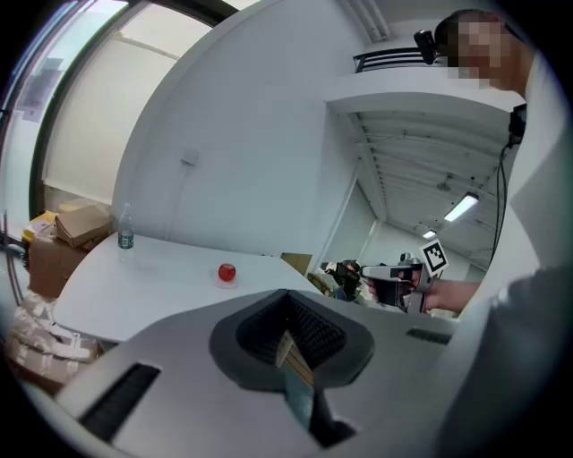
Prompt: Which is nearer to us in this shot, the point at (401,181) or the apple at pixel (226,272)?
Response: apple at pixel (226,272)

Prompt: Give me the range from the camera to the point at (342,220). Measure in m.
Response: 2.58

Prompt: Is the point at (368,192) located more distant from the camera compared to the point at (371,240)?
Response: no

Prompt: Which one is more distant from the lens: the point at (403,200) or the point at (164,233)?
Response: point at (403,200)

